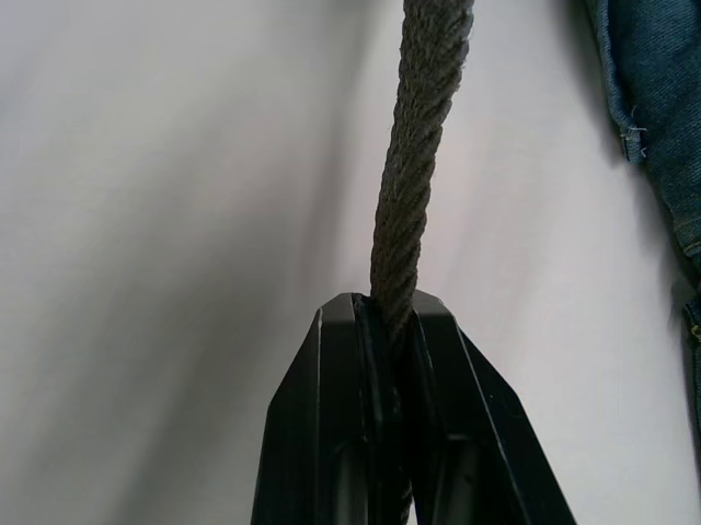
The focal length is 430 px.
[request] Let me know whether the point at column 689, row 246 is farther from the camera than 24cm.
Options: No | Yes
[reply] No
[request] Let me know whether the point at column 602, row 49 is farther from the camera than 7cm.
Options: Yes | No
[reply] Yes
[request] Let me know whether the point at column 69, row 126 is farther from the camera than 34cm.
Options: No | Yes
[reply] No
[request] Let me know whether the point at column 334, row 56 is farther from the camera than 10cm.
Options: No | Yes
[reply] Yes
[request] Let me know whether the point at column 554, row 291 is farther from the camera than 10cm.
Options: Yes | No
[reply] Yes
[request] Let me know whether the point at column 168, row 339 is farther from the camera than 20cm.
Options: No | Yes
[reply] No
